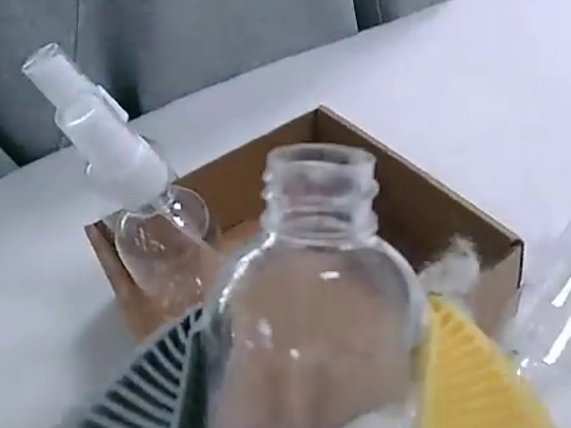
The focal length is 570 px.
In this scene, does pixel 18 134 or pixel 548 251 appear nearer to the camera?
pixel 548 251

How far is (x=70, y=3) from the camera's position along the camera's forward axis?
435mm

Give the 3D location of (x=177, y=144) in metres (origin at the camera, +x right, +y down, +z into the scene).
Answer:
(-0.089, -0.057, 0.473)

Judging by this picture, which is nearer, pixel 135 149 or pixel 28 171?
pixel 135 149

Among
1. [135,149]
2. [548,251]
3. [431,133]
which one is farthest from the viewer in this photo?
[431,133]

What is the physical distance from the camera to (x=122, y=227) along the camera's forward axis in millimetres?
245

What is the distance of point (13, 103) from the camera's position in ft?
1.586

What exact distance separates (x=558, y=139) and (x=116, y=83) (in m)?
0.356

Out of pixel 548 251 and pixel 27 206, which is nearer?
pixel 548 251

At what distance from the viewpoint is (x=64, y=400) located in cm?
30.7

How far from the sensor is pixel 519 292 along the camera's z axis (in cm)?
27.5

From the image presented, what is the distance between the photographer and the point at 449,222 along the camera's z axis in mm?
286

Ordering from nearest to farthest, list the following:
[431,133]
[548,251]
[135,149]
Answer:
[135,149], [548,251], [431,133]

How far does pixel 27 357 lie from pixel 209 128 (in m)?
0.230

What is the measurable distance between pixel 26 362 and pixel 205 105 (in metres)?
0.266

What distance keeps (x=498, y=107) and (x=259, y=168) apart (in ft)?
0.596

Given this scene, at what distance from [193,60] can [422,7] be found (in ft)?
0.744

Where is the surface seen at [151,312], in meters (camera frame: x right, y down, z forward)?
(-0.065, 0.048, 0.280)

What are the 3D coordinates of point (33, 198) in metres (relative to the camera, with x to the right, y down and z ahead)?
(-0.198, -0.013, 0.455)

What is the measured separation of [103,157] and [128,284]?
103 millimetres

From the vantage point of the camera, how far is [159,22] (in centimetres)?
46.9

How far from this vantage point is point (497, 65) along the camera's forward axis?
0.446 metres

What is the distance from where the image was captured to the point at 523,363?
26.0 cm
